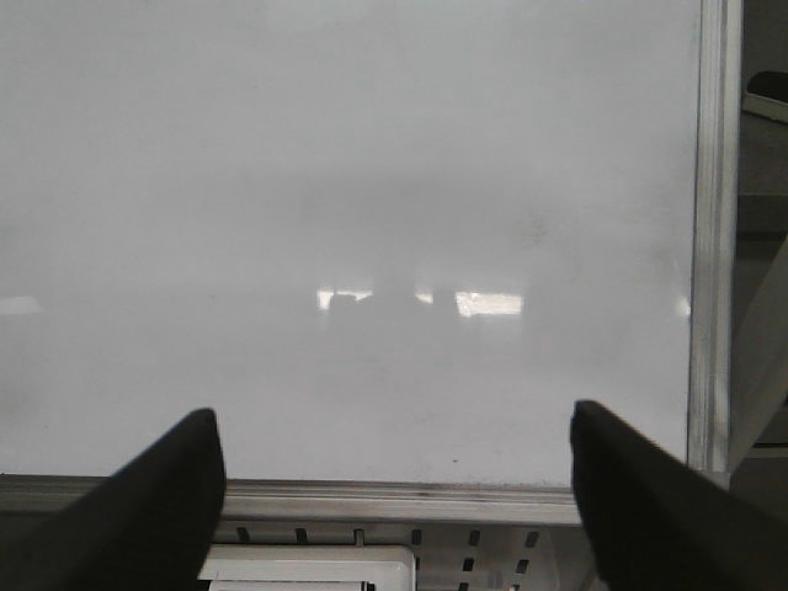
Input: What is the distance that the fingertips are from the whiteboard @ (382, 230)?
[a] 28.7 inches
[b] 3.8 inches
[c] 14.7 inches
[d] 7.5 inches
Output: [d]
